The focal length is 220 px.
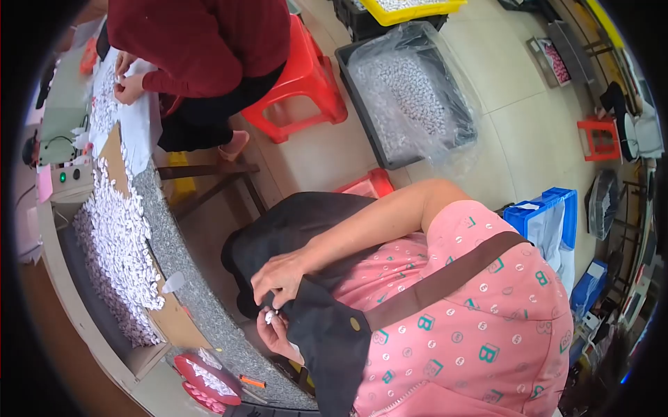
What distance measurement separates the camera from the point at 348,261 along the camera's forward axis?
310mm

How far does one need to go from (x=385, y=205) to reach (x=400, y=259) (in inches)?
3.12

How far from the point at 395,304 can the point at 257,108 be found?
0.640 m

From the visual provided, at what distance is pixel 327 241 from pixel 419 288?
162mm

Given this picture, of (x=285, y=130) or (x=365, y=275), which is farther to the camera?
(x=285, y=130)

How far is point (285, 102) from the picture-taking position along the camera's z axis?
0.931 meters

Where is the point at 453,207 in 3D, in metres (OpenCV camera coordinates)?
(0.125, 0.001, 0.221)

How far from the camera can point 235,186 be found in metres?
1.010

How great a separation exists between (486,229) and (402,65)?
36.85 inches

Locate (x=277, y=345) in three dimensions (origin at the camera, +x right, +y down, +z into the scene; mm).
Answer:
(-120, 253, 317)

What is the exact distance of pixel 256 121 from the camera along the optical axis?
66.4 centimetres

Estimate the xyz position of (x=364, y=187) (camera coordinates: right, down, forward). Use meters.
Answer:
(0.052, -0.047, 0.520)

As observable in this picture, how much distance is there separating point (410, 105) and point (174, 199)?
1368mm

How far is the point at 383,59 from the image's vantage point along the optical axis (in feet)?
2.600

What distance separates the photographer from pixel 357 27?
2.169 ft

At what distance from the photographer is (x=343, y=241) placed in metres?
0.296

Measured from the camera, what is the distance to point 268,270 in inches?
12.17

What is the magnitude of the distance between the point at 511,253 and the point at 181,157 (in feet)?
4.667

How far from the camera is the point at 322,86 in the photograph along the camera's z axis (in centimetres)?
63.6
